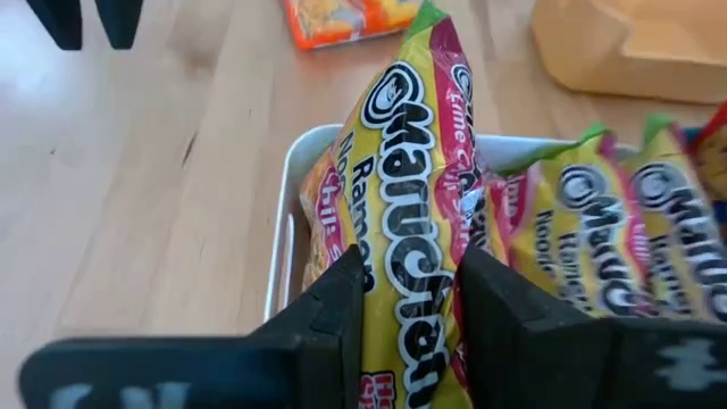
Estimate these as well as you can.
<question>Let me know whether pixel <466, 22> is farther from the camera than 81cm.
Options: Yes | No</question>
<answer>No</answer>
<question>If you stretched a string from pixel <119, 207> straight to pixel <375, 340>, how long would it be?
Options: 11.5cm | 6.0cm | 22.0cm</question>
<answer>22.0cm</answer>
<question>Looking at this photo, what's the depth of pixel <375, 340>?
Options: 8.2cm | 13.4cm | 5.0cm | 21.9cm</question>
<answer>8.2cm</answer>
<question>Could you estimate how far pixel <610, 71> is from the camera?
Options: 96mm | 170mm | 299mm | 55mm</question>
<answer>299mm</answer>
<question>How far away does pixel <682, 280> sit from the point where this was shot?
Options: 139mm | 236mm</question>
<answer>139mm</answer>
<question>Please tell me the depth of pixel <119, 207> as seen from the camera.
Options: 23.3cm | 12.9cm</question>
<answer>23.3cm</answer>
